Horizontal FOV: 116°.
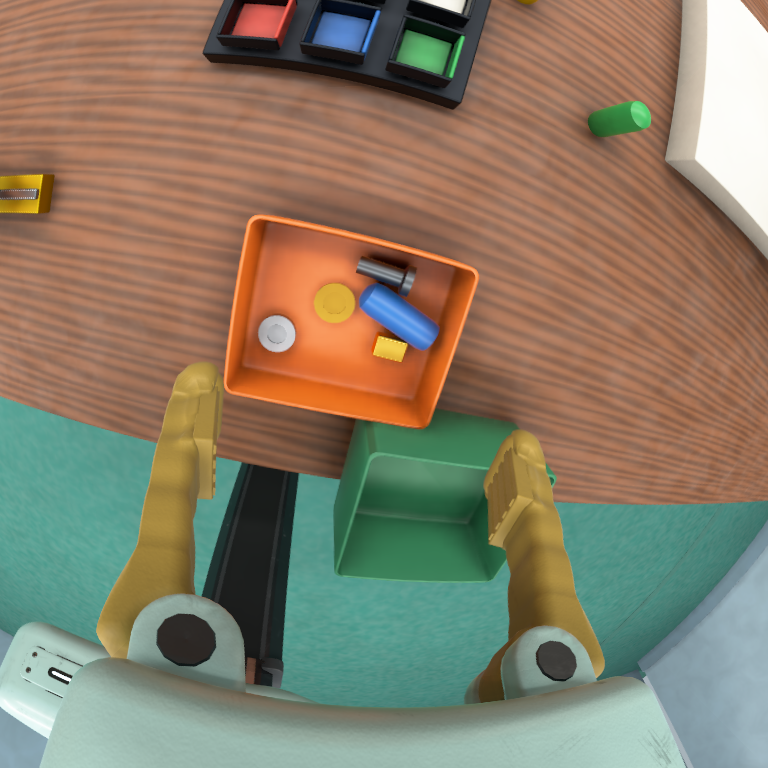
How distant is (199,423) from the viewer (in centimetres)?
9.3

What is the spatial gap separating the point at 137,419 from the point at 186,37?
0.351 m

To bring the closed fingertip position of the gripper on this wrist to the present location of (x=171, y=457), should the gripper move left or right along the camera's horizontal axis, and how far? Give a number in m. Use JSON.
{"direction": "left", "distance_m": 0.044}

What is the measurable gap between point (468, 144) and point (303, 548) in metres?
1.506

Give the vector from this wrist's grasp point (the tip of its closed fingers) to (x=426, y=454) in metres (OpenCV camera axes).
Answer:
(0.037, 0.033, 0.130)

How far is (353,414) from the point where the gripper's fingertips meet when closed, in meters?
0.150

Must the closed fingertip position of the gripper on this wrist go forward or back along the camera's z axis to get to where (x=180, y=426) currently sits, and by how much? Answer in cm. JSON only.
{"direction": "back", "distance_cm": 4.2}

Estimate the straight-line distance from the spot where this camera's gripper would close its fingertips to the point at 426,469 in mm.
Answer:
251

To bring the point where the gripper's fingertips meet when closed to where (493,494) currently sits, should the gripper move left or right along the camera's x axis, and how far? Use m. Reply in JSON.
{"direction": "right", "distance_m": 0.046}

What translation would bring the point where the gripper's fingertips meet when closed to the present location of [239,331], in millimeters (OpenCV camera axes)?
(-101, -57, 135)

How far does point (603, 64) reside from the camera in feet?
0.723

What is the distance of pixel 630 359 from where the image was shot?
35.1cm

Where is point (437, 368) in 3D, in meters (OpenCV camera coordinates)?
(0.042, -0.012, 0.293)

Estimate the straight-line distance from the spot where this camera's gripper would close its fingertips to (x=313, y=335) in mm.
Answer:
184

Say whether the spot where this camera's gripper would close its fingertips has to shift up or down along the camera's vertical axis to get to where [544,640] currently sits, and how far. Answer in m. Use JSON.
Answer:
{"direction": "down", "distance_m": 0.032}

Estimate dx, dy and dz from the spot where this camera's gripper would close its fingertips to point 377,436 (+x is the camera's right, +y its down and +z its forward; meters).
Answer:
(0.003, 0.020, 0.136)

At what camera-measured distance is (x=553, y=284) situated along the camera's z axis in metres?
0.308

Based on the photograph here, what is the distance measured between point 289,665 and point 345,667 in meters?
0.360

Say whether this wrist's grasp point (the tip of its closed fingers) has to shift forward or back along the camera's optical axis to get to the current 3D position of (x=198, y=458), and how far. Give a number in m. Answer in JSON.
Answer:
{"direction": "back", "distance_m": 0.046}

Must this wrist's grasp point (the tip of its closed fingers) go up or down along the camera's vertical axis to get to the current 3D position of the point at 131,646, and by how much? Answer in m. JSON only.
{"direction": "down", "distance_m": 0.021}
